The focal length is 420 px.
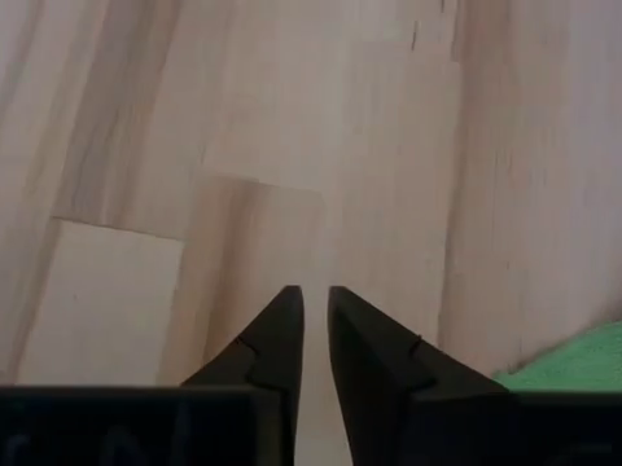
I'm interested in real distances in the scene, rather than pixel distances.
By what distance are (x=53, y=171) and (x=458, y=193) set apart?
0.142 metres

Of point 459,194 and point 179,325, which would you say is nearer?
point 179,325

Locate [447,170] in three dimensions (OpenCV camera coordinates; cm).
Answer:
(5.0, -2.3, 15.9)

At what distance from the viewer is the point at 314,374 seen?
138 millimetres

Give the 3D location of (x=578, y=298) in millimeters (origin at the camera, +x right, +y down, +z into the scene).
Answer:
(98, 24, 159)

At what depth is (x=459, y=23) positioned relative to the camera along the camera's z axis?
170mm

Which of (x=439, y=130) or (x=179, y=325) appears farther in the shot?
(x=439, y=130)

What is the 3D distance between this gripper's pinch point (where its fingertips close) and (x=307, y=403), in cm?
4.5

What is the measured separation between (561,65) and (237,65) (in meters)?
0.130

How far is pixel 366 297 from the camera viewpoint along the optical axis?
14.5 centimetres

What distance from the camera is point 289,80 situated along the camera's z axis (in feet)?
0.505

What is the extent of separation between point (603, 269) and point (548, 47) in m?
0.091

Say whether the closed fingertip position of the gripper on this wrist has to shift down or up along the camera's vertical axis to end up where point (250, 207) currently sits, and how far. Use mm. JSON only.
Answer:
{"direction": "up", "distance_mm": 29}

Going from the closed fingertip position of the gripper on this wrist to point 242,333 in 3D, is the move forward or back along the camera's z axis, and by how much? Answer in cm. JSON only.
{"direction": "back", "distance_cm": 3.5}

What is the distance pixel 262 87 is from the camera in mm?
152

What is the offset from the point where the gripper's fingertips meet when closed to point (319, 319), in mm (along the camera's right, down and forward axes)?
(0, 9, 32)

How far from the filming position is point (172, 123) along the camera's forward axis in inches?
5.66

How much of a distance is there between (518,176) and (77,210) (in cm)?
15.9

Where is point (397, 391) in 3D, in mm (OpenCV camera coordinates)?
(13, 23, 62)

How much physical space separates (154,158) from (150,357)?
66mm

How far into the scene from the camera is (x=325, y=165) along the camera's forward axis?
15.1cm

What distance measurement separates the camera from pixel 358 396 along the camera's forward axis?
3.16 inches

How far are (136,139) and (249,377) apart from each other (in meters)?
0.110

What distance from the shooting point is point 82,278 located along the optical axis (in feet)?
0.427
